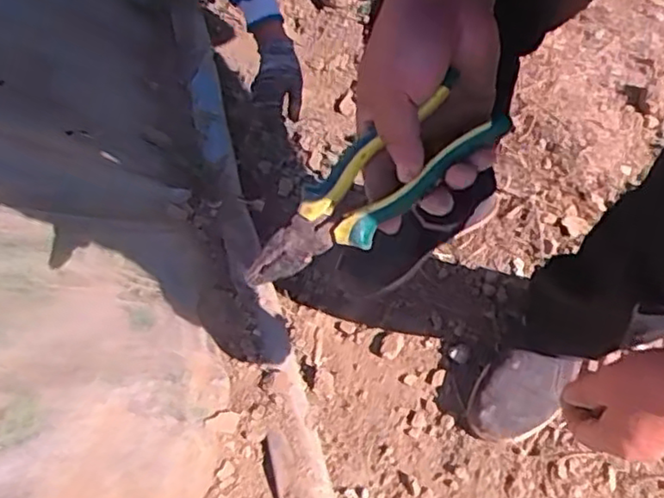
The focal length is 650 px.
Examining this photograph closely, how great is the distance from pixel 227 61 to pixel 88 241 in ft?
1.86

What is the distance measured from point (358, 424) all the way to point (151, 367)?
272mm

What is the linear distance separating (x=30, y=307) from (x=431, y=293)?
0.52m

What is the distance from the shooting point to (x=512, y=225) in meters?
0.97

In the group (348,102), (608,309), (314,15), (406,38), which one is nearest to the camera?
(406,38)

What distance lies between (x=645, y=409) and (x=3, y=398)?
625 mm

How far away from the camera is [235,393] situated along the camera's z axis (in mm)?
817

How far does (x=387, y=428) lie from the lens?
0.83m

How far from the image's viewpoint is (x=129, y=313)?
0.83 meters

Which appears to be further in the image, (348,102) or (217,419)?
(348,102)

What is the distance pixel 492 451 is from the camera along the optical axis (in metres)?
0.79

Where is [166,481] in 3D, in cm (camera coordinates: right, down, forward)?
(-18.6, 26.2, 73.4)

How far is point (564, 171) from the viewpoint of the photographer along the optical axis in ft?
3.29

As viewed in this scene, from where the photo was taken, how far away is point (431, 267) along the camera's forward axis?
0.95 meters

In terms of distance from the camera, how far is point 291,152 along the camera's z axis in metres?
1.10

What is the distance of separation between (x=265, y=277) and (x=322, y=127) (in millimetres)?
717

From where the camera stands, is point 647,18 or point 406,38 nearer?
point 406,38

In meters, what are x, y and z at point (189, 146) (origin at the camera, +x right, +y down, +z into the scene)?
(-0.238, -0.170, 1.087)

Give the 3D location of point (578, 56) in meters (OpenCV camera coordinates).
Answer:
(0.446, -0.348, 1.178)

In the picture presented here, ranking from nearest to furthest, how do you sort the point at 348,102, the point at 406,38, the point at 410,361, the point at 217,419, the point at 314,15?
the point at 406,38, the point at 217,419, the point at 410,361, the point at 348,102, the point at 314,15

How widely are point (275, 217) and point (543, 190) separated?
16.30 inches

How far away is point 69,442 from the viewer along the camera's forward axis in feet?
2.32
